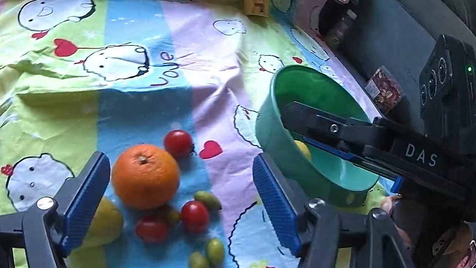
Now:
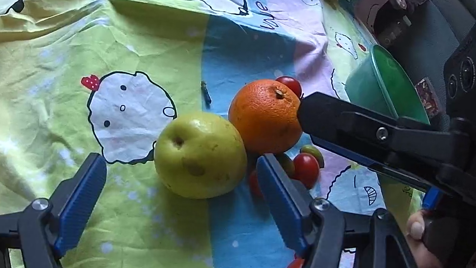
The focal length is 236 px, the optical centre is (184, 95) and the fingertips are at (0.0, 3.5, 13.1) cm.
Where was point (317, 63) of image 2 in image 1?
[219, 104]
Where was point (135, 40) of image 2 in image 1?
[39, 127]
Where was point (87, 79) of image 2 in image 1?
[4, 168]
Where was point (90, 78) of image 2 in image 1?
[6, 167]
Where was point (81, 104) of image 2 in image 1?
[2, 187]
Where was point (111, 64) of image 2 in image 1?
[21, 152]
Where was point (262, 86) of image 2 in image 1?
[129, 154]
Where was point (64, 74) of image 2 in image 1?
out of view
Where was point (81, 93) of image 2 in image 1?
[1, 179]
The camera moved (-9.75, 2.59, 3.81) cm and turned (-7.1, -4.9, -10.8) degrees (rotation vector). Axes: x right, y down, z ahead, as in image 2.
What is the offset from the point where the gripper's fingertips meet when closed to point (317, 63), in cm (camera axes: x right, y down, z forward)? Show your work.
In image 1: (219, 104)
Lens distortion: too large to triangulate
Estimated depth ~ 26.5 cm
Right of the camera ~ 17.0 cm
Down from the camera ~ -4.0 cm
Offset = (right, down, depth) - fingertips = (17.0, -4.0, 26.5) - (0.0, 3.5, 13.1) = (17.0, -7.5, 13.4) cm
Is that point where the fingertips would close? no
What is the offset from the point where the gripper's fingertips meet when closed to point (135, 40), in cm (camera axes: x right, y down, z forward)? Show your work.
In image 1: (39, 127)
Lens distortion: too large to triangulate
Estimated depth ~ 20.0 cm
Right of the camera ~ -4.3 cm
Down from the camera ~ -4.8 cm
Offset = (right, down, depth) - fingertips = (-4.3, -4.8, 20.0) - (0.0, 3.5, 13.1) = (-4.3, -8.3, 6.9) cm
Is that point where the fingertips would close? no
